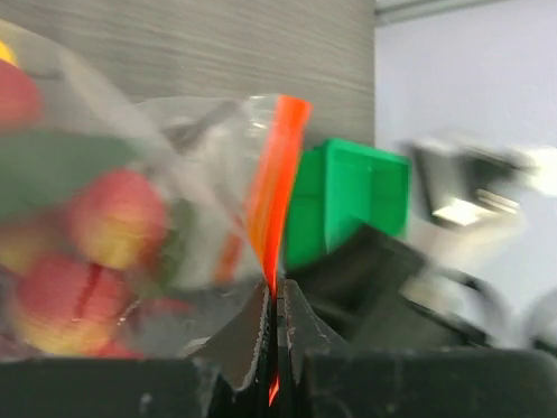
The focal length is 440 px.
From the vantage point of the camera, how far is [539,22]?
23.78 inches

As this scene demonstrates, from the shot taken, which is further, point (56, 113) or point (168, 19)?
point (168, 19)

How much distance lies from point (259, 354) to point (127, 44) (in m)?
0.32

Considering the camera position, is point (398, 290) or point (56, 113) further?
point (56, 113)

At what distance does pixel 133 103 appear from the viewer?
13.72 inches

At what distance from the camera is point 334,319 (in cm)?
17.6

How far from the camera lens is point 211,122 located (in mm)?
407

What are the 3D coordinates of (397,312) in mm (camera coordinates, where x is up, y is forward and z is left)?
(-43, 178, -49)

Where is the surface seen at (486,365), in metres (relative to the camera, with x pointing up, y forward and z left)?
(-0.012, 0.033, -0.016)

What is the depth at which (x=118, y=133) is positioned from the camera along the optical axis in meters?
0.34

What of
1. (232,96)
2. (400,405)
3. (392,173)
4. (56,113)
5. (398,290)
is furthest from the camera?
(392,173)

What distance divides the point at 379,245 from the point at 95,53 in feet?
0.85

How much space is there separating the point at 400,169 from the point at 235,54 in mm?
331

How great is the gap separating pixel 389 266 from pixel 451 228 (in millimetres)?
38

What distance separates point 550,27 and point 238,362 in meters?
0.70

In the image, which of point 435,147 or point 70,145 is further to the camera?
point 70,145

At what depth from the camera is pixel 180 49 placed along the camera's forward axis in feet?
1.26

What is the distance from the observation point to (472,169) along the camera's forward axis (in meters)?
0.19

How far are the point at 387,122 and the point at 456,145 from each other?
0.57 m

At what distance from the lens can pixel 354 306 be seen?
17.7cm

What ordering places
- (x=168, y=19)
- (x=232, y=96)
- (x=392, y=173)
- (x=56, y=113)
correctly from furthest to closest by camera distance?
(x=392, y=173)
(x=232, y=96)
(x=168, y=19)
(x=56, y=113)

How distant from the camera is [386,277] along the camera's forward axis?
17.7 centimetres

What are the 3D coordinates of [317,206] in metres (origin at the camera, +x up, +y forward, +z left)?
(0.002, 0.482, -0.043)
